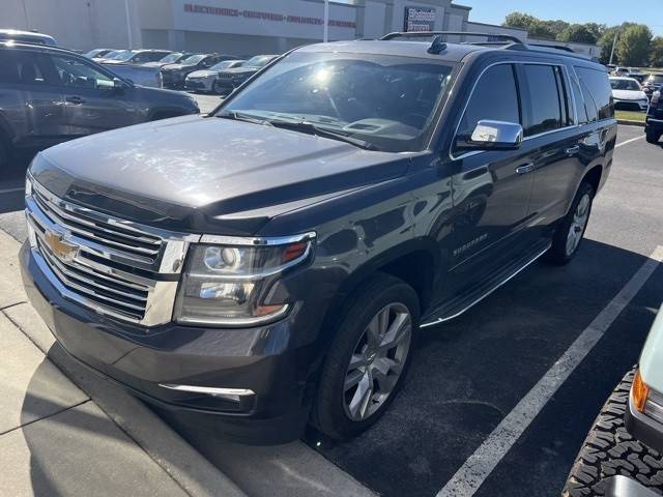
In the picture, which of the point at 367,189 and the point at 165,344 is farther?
the point at 367,189

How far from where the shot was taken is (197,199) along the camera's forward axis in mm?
2209

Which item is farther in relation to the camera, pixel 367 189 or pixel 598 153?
pixel 598 153

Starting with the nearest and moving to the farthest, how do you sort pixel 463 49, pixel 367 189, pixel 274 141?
pixel 367 189 < pixel 274 141 < pixel 463 49

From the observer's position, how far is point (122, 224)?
2.24 m

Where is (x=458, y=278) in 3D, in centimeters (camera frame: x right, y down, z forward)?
(80, 19, 348)

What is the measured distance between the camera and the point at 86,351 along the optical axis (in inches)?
97.1

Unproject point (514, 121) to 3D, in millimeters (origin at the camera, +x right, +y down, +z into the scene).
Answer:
(1277, -886, 3852)

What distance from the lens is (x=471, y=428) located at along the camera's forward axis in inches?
119

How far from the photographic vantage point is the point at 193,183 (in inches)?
92.8

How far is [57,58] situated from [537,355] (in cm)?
743

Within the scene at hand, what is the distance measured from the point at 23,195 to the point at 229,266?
574 cm

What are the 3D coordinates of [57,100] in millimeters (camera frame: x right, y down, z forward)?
(-3764, -2028, 7574)

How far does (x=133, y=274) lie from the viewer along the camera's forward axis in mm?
2236

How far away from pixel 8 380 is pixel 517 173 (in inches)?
135

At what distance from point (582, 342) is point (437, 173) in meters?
1.99

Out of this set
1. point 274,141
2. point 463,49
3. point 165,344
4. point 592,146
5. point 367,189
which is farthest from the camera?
point 592,146

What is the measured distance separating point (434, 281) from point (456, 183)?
0.57 meters

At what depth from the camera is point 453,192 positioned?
10.1 feet

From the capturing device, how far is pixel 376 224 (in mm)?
2549

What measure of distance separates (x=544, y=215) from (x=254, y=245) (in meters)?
3.24

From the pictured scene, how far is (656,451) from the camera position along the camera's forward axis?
1.84m

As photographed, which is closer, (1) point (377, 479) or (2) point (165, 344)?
(2) point (165, 344)
